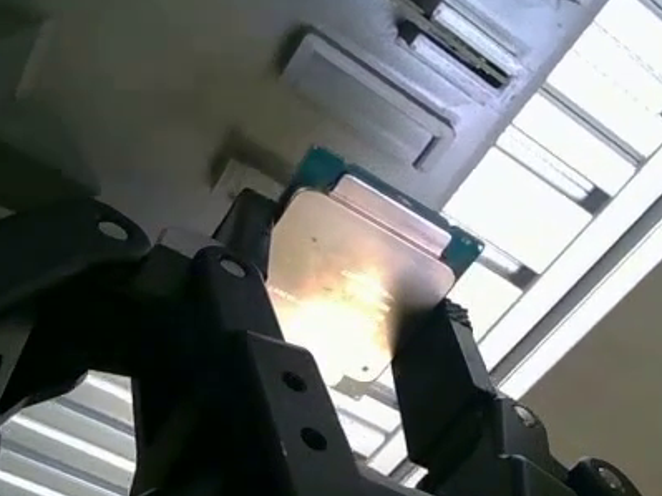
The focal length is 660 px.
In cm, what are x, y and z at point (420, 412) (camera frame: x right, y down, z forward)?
(1.9, 3.5, 13.7)

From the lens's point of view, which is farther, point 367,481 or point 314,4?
point 314,4

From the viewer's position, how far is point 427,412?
0.443 feet

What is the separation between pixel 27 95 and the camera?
22.0 centimetres

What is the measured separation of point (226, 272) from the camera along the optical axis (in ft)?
0.35

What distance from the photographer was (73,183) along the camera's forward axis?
23.4cm

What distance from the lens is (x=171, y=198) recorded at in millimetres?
237

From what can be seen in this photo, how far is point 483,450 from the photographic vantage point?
0.11m

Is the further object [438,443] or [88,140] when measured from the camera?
[88,140]

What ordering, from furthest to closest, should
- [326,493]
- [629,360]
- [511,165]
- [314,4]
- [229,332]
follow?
[629,360] > [511,165] > [314,4] > [229,332] > [326,493]

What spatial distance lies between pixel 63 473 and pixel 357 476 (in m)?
0.28

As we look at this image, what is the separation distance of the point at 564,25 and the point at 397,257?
0.12 meters

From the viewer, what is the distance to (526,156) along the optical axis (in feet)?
0.79

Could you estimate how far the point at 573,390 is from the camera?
4.419 feet

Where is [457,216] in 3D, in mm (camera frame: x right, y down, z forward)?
(48, -12, 251)

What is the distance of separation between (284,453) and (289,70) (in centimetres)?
15.7

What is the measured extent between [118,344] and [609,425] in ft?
4.87

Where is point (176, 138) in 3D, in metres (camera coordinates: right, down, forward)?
(-0.053, -0.037, 0.227)

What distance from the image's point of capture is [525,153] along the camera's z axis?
0.789 feet

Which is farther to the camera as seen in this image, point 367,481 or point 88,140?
point 88,140

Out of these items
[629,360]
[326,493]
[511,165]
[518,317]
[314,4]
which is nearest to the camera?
[326,493]

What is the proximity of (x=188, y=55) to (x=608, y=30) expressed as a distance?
5.42 inches

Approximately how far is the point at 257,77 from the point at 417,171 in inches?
2.48
